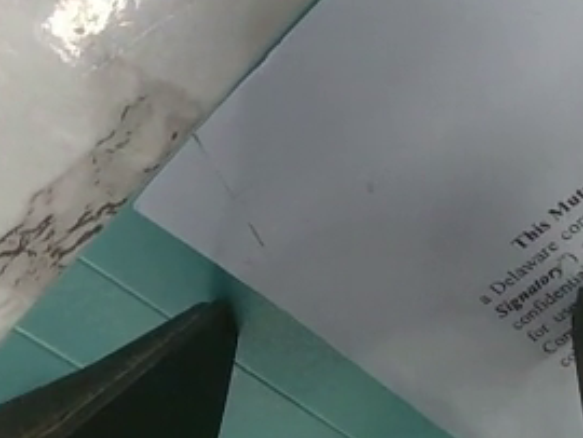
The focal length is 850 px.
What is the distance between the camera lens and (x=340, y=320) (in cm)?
15.3

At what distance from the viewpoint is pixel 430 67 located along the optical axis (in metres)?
0.126

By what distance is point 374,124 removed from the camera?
132 millimetres

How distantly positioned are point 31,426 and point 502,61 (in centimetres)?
8.0

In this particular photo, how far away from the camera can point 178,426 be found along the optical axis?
5.07 inches

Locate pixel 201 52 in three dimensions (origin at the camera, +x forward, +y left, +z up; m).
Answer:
(0.131, 0.013, 0.025)

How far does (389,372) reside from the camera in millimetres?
158

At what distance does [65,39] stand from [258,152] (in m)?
0.033

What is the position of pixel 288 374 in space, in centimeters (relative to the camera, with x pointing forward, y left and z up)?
(16.2, 0.0, -2.9)

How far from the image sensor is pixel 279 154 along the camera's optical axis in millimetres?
138

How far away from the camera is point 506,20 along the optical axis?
12.0 cm

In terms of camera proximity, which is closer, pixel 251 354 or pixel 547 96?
pixel 547 96

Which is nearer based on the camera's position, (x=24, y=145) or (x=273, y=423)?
(x=24, y=145)

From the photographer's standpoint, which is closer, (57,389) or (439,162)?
(57,389)

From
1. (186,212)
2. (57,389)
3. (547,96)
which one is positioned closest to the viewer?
(57,389)

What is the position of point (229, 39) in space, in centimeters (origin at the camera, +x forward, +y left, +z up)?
(12.9, 0.9, 2.7)

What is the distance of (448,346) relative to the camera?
6.03 inches

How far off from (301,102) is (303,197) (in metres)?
0.017

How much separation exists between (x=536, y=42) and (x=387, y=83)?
2.3cm

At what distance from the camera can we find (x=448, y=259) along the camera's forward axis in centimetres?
14.3

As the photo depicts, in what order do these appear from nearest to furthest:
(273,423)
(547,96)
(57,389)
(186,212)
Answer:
(57,389) → (547,96) → (186,212) → (273,423)

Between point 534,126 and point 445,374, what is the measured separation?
0.053 meters
